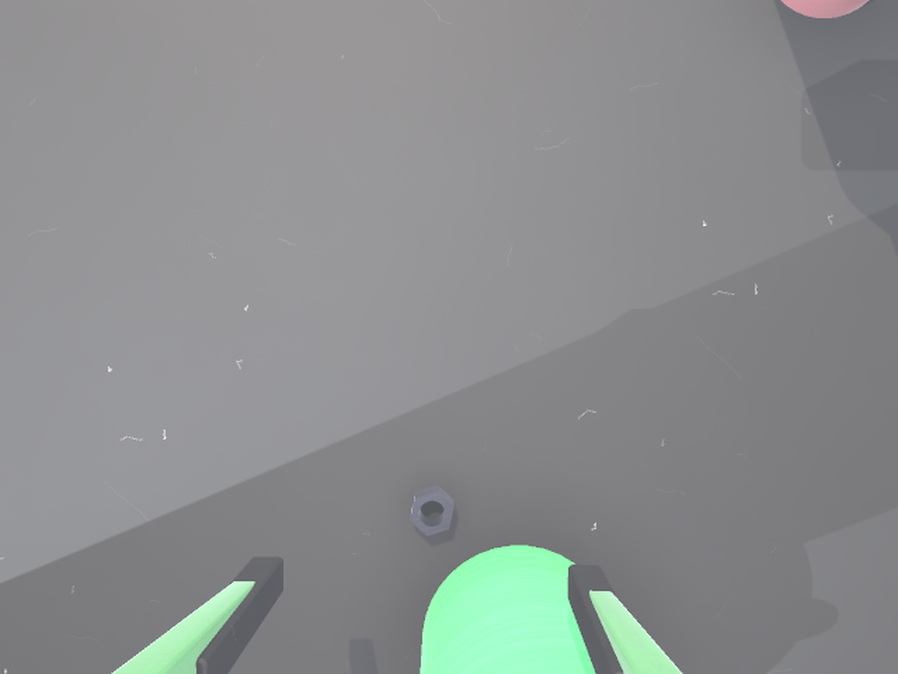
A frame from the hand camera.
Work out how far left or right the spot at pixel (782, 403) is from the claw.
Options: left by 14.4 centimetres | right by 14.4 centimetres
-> right by 14.4 centimetres
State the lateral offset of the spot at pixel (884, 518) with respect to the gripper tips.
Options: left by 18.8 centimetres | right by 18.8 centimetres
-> right by 18.8 centimetres
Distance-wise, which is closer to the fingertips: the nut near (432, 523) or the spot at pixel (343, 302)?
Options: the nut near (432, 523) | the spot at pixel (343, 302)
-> the nut near (432, 523)
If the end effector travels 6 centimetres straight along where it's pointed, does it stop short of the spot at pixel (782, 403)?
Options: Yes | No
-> Yes
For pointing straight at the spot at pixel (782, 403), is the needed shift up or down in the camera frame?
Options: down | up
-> up
